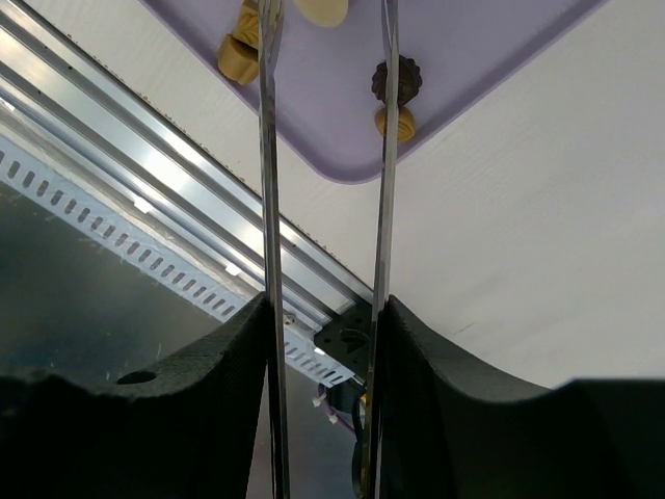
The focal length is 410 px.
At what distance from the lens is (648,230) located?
309 millimetres

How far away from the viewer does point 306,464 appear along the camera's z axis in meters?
0.54

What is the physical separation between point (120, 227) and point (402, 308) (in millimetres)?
277

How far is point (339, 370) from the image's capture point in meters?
0.42

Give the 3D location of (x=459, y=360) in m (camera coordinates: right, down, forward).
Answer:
(0.027, 0.024, 0.088)

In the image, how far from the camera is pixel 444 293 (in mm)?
357

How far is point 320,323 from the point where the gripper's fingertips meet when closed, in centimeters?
23.9

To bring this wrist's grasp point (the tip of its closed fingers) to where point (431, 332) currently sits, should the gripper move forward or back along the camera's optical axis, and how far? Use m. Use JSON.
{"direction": "back", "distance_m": 0.042}

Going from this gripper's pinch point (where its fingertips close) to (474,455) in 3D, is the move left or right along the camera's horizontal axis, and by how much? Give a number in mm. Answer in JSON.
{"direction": "right", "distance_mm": 22}

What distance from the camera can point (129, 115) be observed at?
10.66 inches

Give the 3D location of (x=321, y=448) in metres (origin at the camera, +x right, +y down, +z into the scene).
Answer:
(-0.016, 0.256, 0.519)

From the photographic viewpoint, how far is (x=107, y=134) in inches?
10.99

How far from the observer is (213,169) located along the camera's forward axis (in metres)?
0.29

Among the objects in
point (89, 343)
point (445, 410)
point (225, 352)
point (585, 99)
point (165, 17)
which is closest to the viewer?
point (445, 410)

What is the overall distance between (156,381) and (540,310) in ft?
1.20

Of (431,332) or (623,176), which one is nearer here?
(431,332)

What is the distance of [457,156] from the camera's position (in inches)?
10.96

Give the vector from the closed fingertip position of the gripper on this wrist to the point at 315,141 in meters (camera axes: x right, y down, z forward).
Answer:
(-0.010, -0.090, 0.125)

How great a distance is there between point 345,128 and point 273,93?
0.05m

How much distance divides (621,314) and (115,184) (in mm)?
441

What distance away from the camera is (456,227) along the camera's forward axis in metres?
0.31

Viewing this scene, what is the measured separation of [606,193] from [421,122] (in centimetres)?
14.9

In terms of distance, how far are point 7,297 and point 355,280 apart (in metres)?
0.32

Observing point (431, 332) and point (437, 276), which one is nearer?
point (431, 332)

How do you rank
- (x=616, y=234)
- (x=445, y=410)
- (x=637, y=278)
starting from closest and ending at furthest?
1. (x=445, y=410)
2. (x=616, y=234)
3. (x=637, y=278)

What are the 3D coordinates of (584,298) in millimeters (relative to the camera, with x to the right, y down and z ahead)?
(220, 44, 354)

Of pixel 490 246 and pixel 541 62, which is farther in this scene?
pixel 490 246
